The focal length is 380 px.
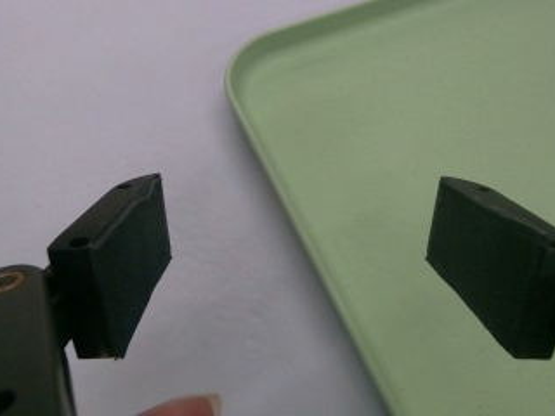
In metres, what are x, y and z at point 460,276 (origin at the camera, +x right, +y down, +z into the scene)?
(0.047, 0.018, 0.097)

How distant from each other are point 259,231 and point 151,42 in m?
0.130

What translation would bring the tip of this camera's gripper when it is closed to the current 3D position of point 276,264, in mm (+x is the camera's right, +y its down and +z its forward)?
(-4, 28, 46)

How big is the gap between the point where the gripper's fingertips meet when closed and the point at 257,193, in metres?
0.061

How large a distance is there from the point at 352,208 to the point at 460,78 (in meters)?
0.097

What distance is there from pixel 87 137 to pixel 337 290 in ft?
0.450

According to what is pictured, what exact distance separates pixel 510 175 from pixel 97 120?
196mm

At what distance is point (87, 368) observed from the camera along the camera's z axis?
0.447 ft

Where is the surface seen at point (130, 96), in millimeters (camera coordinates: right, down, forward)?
(-75, -57, 192)

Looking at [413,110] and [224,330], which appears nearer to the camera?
[224,330]

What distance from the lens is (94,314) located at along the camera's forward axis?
0.241 ft

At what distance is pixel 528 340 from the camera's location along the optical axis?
7.8cm

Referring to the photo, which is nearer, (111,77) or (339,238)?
(339,238)

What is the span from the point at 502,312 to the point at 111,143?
170 millimetres

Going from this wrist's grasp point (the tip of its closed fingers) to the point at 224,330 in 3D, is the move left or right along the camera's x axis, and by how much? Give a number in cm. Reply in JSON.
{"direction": "left", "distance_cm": 2.4}

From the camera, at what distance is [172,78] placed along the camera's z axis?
19.7 centimetres

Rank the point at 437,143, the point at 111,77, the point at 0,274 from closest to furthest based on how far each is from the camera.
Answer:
the point at 0,274, the point at 437,143, the point at 111,77

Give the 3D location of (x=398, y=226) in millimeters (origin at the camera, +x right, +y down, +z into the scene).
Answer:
(50, 8, 157)

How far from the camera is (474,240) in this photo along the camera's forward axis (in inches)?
3.57

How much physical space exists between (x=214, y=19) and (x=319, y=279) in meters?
0.162

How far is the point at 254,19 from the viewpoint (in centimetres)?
21.7

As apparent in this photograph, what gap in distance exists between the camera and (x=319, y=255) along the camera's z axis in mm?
151

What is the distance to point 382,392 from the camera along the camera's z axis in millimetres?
124

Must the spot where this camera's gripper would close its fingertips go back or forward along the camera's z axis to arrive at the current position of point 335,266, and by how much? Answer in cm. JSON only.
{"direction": "forward", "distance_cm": 4.2}

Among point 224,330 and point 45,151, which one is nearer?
point 224,330

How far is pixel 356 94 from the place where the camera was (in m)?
0.188

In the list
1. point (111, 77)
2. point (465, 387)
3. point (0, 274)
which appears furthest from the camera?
point (111, 77)
